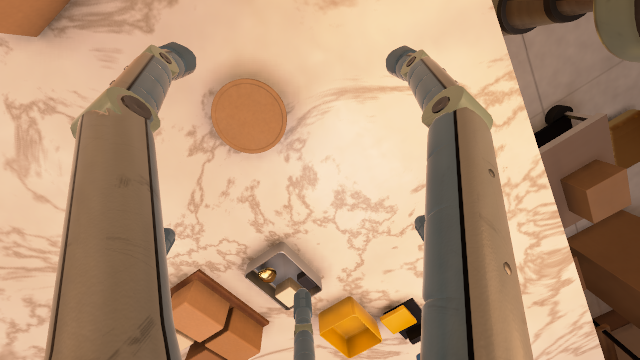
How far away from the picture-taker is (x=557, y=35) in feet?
4.216

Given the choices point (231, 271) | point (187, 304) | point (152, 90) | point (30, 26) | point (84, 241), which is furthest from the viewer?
point (231, 271)

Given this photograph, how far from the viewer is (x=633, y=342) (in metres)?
2.152

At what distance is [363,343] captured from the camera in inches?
23.96

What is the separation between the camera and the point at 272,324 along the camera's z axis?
603 millimetres

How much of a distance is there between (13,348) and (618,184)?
2.334 m

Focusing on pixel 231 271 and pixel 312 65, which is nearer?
pixel 312 65

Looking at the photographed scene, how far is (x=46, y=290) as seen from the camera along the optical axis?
50.0cm

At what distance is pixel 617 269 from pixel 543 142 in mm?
1018

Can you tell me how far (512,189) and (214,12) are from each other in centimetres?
61.0

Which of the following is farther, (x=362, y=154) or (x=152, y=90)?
(x=362, y=154)

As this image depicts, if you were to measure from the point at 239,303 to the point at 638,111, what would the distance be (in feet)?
7.602

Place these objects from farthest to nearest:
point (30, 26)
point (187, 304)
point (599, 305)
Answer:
1. point (599, 305)
2. point (187, 304)
3. point (30, 26)

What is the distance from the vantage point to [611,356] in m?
1.777

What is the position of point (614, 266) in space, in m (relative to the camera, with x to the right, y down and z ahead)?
(1.934, 0.568, 1.622)

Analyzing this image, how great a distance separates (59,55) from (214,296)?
0.476 meters

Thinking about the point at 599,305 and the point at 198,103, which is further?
the point at 599,305

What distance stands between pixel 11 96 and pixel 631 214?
3047mm

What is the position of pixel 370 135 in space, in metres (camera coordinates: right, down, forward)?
(0.087, -0.077, 0.426)

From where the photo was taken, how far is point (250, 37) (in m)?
0.350

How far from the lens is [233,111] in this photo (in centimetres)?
34.4

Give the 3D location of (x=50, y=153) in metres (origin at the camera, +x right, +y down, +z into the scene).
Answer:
(-0.427, -0.042, 0.391)

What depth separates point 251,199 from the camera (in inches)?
17.98
